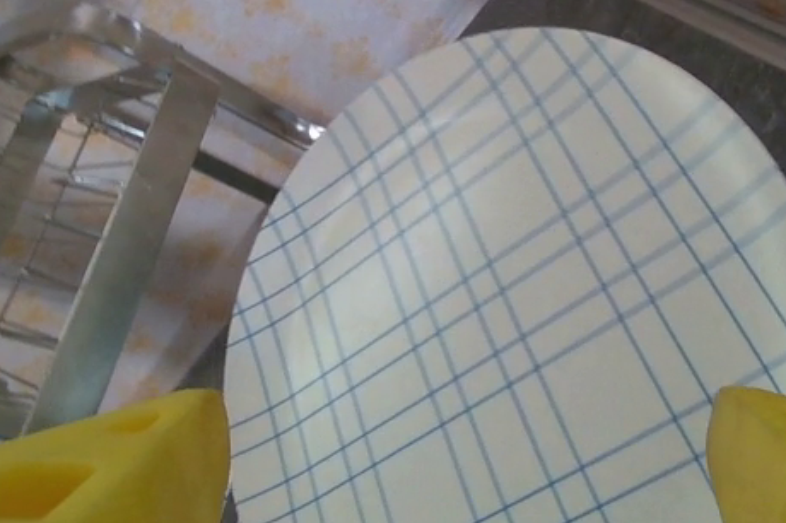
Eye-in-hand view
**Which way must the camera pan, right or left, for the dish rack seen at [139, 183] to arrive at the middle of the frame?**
Left.

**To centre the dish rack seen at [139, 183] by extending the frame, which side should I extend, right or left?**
Left.

